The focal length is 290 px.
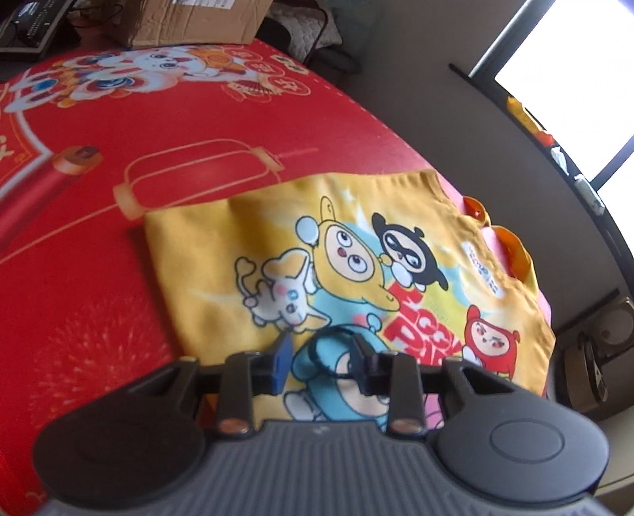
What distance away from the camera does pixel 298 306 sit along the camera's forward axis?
18.1 cm

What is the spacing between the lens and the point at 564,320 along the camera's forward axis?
104.5cm

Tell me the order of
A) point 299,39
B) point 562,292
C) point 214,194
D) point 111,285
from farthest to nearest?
1. point 562,292
2. point 299,39
3. point 214,194
4. point 111,285

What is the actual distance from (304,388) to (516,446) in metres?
0.128

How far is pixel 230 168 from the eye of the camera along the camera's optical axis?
23.7cm

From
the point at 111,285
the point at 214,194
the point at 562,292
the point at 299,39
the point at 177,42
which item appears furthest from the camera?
the point at 562,292

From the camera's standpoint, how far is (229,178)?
0.229 metres

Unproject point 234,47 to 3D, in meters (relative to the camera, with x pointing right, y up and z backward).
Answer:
(-0.175, 0.465, -0.454)

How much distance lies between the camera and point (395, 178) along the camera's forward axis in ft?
1.129

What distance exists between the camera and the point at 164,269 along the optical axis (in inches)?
6.09

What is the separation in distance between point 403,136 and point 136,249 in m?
1.268

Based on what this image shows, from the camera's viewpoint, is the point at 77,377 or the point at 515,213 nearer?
the point at 77,377

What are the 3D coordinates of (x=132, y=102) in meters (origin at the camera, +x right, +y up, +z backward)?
(-0.205, 0.187, -0.232)

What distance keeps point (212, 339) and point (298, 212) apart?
10.7cm

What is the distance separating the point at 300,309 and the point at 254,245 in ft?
0.169

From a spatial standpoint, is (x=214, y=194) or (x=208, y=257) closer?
(x=208, y=257)

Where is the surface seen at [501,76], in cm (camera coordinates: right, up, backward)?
(78.9, 85.6, -87.6)

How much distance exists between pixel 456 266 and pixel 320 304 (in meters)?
0.193

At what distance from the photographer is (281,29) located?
739mm

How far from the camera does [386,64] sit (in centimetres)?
104.0

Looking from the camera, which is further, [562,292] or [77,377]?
[562,292]

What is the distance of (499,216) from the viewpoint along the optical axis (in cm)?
108.2

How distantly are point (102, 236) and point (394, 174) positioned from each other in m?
0.323
